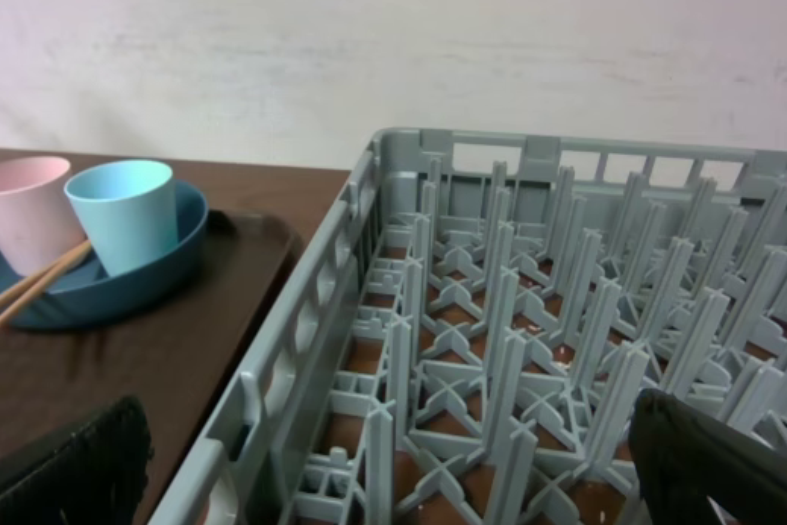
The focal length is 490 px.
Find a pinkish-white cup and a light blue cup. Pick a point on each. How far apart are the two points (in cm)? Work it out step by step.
Pinkish-white cup: pixel (12, 191), depth ≈ 35.6 cm
Light blue cup: pixel (120, 234), depth ≈ 36.5 cm
Difference in the image plane ≈ 8.1 cm
Depth difference = 36.5 - 35.6 = 0.9 cm
Total distance = sqrt(difference in the image plane^2 + depth difference^2) = sqrt(8.1^2 + 0.9^2) = 8.1 cm
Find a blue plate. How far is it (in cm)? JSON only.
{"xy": [90, 298], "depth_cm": 33.4}
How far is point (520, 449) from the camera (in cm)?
18.1
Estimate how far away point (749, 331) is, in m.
0.32
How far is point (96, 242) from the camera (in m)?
0.38
